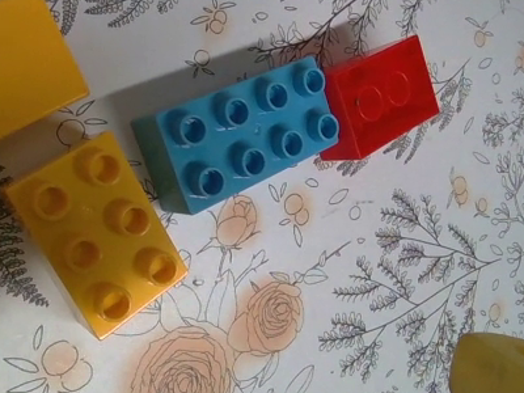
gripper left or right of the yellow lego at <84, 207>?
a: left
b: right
b
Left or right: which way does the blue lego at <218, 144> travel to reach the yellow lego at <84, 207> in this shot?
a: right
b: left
b
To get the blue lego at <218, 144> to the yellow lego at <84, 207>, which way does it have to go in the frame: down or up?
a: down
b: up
a
